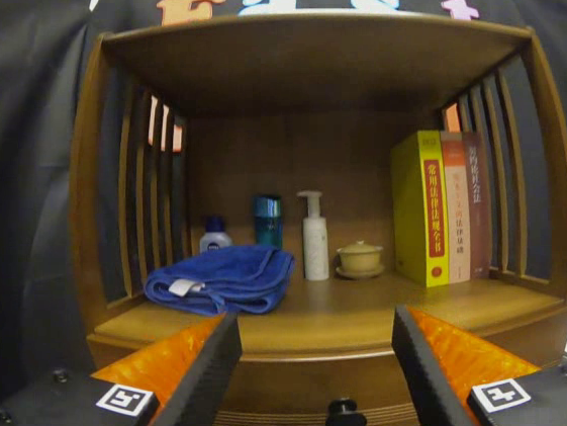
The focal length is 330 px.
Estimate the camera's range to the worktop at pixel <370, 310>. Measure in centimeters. 41.7 centimeters
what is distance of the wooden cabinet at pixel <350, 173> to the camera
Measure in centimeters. 69.0 centimeters
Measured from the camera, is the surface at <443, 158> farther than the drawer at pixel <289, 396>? Yes
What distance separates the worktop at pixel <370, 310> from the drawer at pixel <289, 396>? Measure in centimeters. 18.3 centimeters
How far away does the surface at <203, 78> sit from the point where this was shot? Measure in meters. 0.480 meters
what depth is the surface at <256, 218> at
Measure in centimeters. 64.6 centimeters
